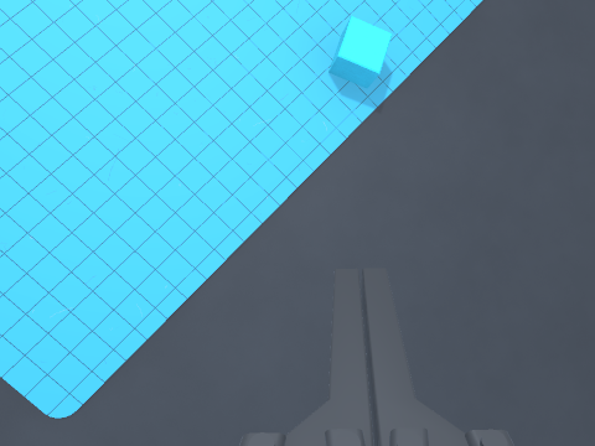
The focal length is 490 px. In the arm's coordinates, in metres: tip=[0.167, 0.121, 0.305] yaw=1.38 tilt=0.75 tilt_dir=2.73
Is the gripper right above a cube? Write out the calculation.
Cube: at (360, 52)
Going straight down, the gripper lands at: (271, 271)
Error right in the image ≈ 0.056 m
Error up in the image ≈ 0.153 m
Image right, in the arm's axes = (cos(yaw), sin(yaw)) = (cos(1.38), sin(1.38)) = (0.190, 0.982)
Image up, in the arm's axes = (-sin(yaw), cos(yaw)) = (-0.982, 0.190)
Move = error right × image right + error up × image up = 0.056 × (0.190, 0.982) + 0.153 × (-0.982, 0.190) = (-0.140, 0.084) m
Target = tip + move = (0.167, 0.121) + (-0.140, 0.084) = (0.027, 0.205) m
Length of the move = √((-0.140)² + 0.084²) = 0.163 m
Lined up (within 0.02 m)? 0.163 ≥ 0.02, so no
